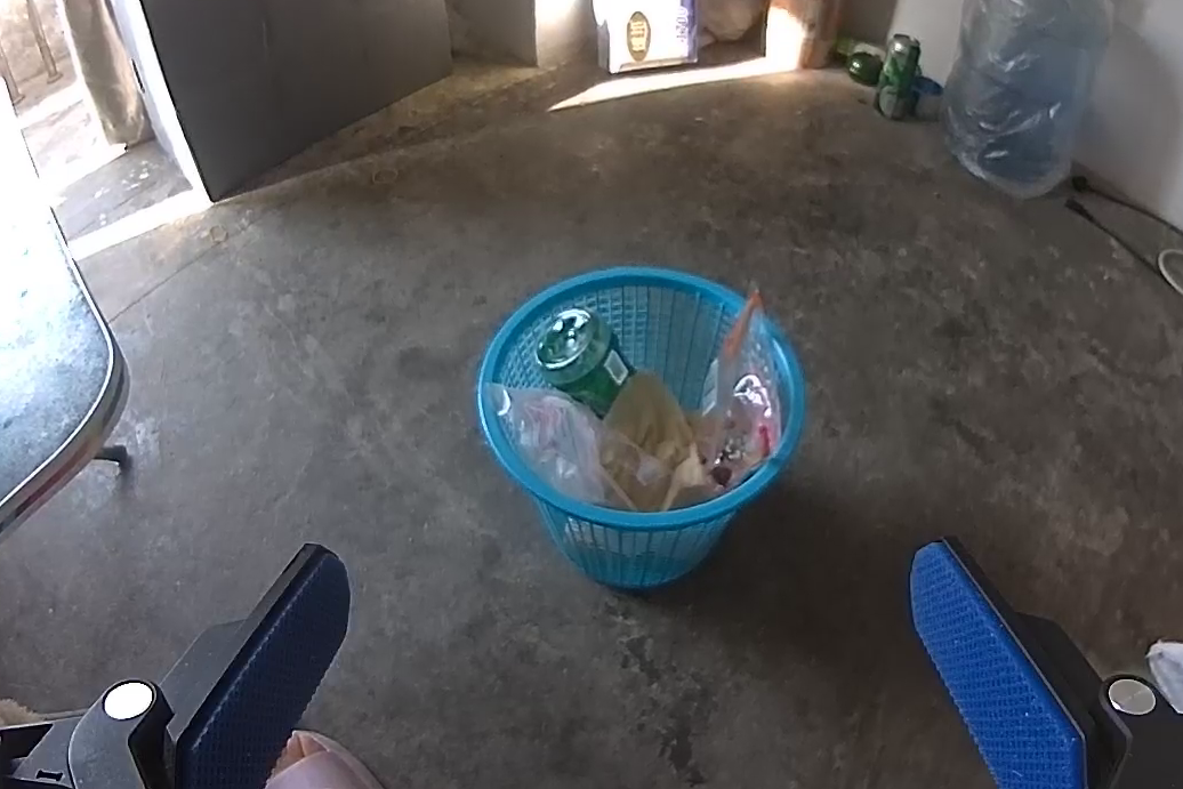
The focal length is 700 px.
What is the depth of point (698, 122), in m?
1.19
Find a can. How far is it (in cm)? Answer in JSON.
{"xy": [578, 353], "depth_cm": 56.5}
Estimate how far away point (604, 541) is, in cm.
54.1
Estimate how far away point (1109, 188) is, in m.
1.16
